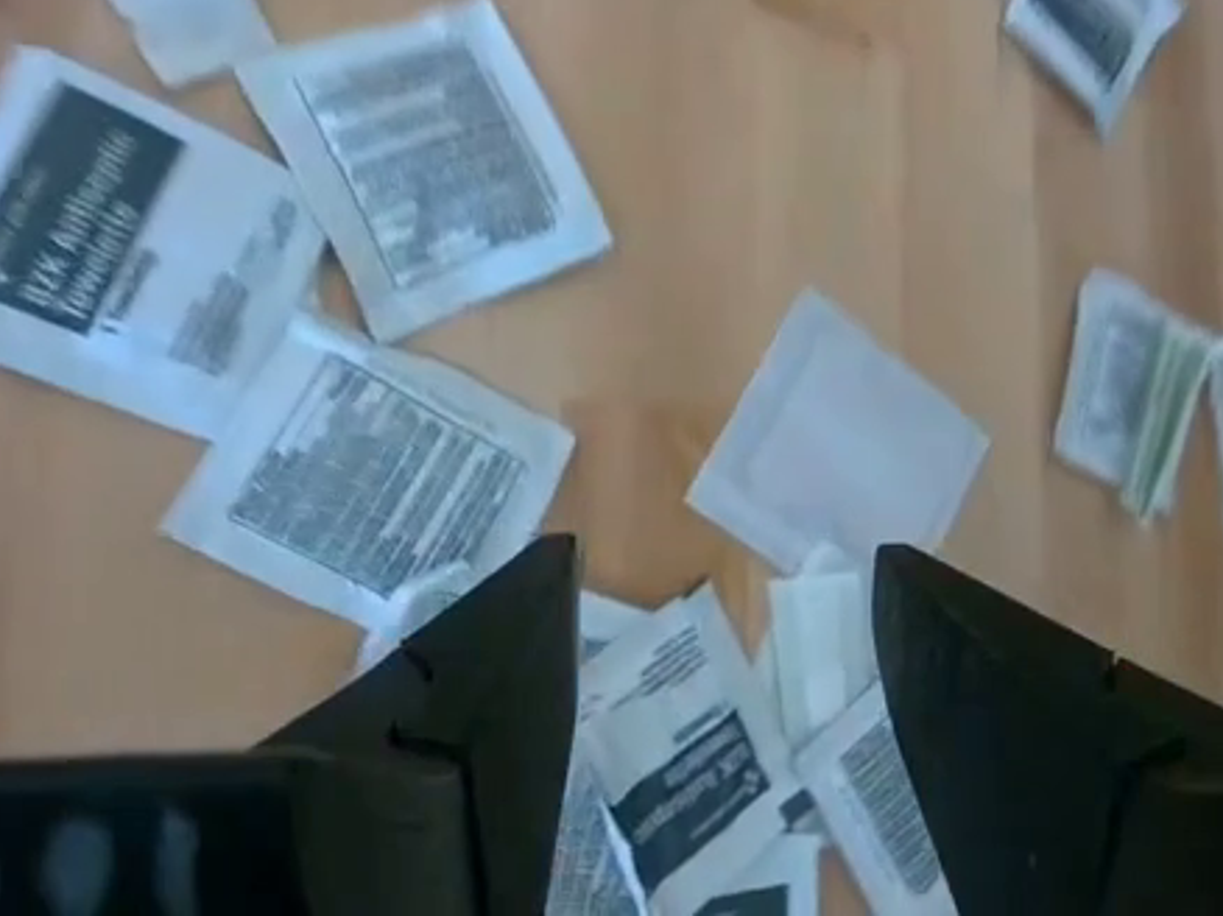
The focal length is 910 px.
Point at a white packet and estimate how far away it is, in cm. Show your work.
Position in the image: (99, 255)
Edges: (38, 378), (168, 106)
Apparent size = √((168 − 38)² + (378 − 106)²) = 301 px
Real size ≈ 5.0 cm
Distance = focal length × real size / apparent size = 910 × 5.0 / 301 = 15.1 cm
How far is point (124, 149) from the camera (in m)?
0.150
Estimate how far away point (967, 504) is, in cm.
22.7
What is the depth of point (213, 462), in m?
0.154
